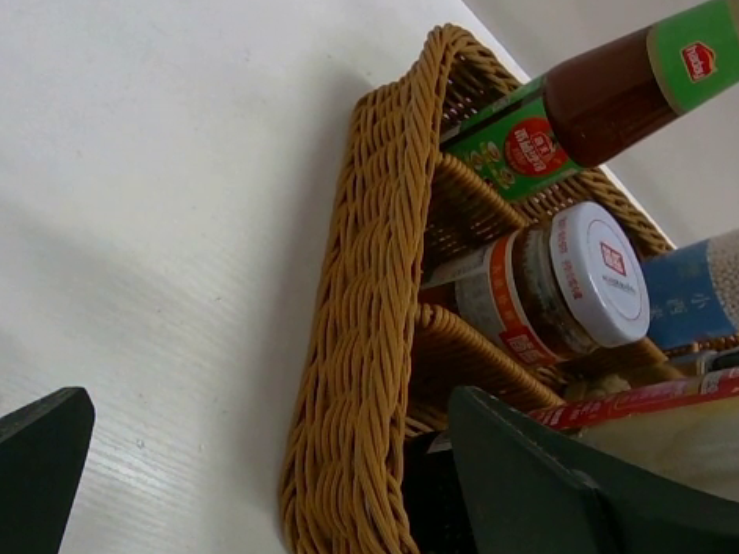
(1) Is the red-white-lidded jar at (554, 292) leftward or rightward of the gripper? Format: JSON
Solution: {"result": "right"}
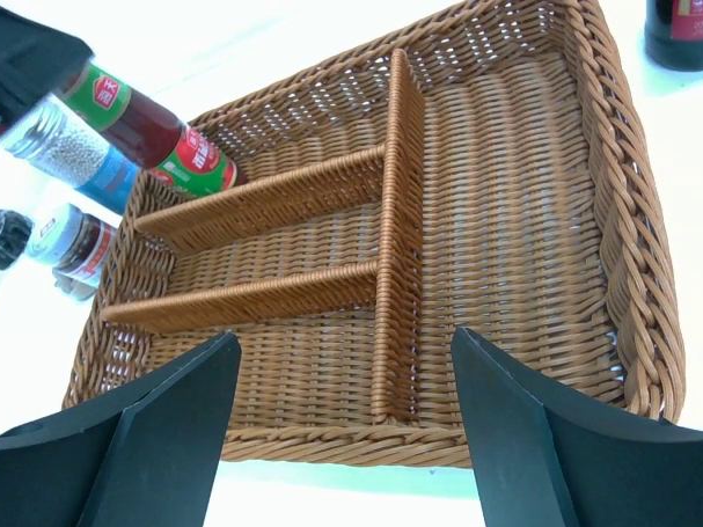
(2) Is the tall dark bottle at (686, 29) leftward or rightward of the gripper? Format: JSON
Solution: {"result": "right"}
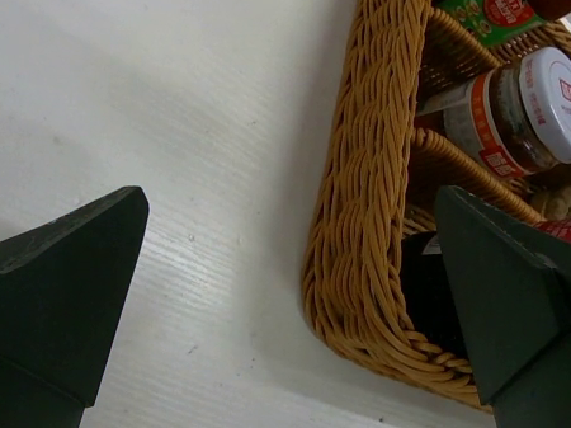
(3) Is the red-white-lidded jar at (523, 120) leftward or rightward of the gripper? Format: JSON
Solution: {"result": "right"}
